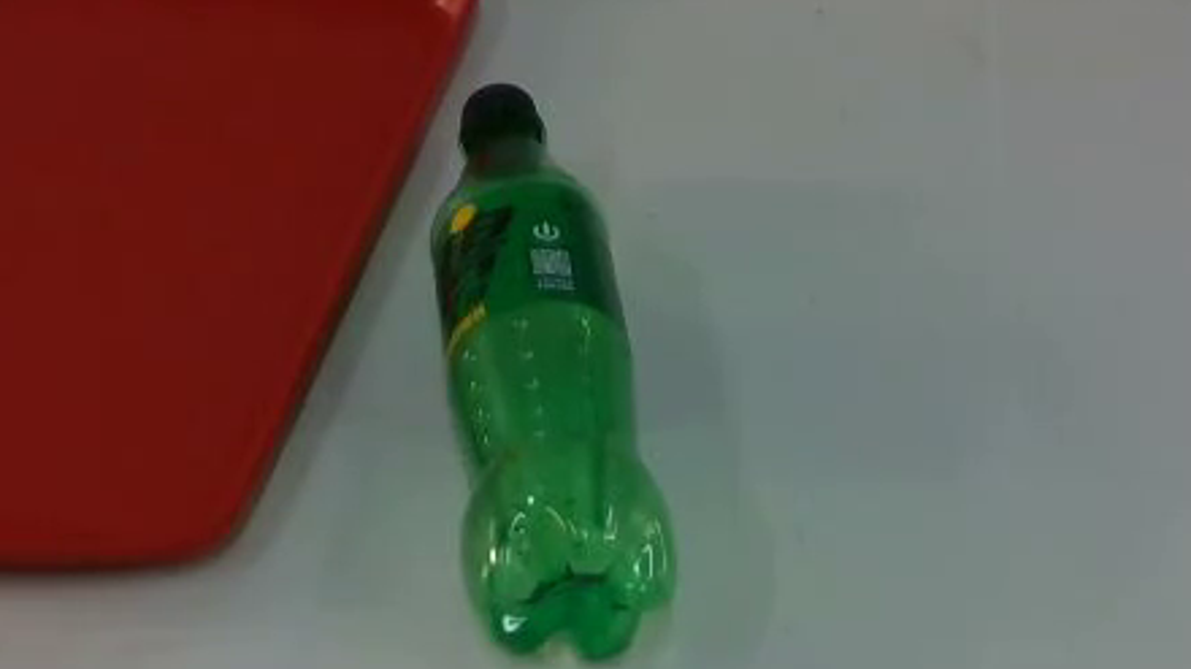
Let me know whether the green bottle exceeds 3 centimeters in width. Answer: Yes
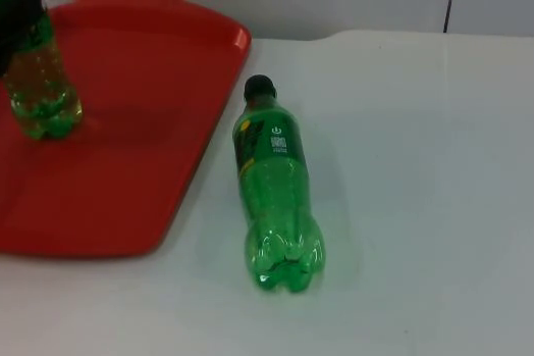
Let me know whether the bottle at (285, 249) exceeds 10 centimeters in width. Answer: No
